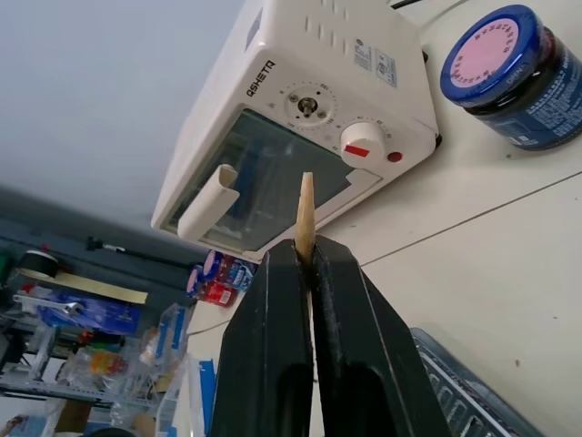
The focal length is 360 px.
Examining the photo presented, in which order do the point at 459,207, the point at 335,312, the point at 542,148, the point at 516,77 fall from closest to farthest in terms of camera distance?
the point at 335,312 → the point at 516,77 → the point at 542,148 → the point at 459,207

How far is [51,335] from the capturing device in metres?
1.00

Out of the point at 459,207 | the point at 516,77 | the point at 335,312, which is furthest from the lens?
the point at 459,207

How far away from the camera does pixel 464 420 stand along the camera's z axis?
8.86 inches

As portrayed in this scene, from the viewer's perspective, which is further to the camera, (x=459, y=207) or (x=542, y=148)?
(x=459, y=207)

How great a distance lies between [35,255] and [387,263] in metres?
0.93

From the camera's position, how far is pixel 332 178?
0.35 meters

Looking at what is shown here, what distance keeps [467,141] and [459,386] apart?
0.20 m

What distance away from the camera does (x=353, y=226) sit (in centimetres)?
43.0

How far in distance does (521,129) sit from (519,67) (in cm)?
4.9

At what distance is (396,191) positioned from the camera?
0.38 m

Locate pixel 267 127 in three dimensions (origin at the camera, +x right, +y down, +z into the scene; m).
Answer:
(-0.015, -0.076, 0.300)

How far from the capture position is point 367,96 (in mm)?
272

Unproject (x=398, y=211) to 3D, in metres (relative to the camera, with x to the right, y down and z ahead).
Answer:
(0.115, -0.007, 0.365)

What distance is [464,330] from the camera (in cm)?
25.3

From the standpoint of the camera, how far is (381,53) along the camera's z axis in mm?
314

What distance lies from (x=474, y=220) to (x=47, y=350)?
1.15 meters

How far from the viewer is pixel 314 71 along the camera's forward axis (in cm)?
25.5

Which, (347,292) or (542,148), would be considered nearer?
(347,292)

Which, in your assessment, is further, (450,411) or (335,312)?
(450,411)

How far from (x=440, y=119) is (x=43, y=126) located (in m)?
0.83

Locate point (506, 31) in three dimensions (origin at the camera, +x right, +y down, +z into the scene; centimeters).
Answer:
(12.6, -10.8, 20.3)

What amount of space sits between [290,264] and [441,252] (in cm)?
25.6
